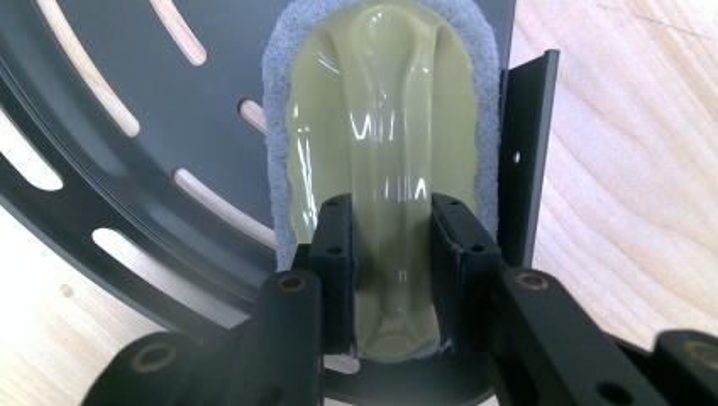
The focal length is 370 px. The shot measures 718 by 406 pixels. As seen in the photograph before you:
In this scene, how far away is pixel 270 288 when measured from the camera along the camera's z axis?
0.070 metres

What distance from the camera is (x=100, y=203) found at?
0.149 metres

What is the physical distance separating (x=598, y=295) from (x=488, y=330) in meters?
0.114

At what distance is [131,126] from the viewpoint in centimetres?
14.9

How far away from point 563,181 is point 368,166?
10.2cm

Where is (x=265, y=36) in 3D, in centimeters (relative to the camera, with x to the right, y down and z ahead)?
(-3.6, -6.4, 14.1)

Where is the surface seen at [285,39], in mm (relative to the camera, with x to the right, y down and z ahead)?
(-21, -47, 106)

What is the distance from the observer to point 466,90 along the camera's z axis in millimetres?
102

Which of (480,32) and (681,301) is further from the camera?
(681,301)

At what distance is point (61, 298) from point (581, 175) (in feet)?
0.770

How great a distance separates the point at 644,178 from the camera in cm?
14.9

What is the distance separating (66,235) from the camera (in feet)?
0.407

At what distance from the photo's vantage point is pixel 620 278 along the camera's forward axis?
159 millimetres

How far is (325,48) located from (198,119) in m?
0.079

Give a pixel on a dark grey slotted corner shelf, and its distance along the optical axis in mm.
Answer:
(126, 170), 152 mm

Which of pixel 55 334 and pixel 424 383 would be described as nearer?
pixel 424 383

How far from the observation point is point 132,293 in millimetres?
124
